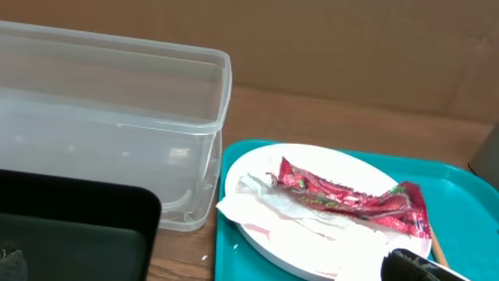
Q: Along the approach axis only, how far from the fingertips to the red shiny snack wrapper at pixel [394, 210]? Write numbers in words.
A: one hundred seventy-five millimetres
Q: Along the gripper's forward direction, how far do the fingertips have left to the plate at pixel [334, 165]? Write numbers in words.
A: two hundred eighty-three millimetres
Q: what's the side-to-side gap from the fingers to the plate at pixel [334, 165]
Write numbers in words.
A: one hundred forty-one millimetres right
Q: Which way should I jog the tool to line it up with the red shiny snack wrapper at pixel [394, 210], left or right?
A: right
